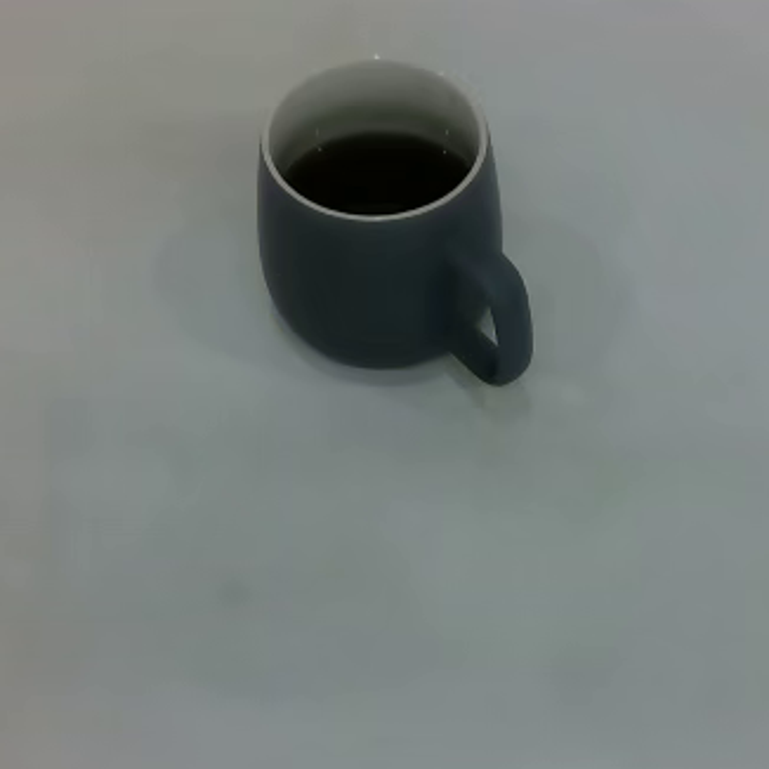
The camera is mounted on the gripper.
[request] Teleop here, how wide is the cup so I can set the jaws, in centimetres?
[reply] Approximately 9.3 cm.
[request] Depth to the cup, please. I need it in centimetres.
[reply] Approximately 51.3 cm.
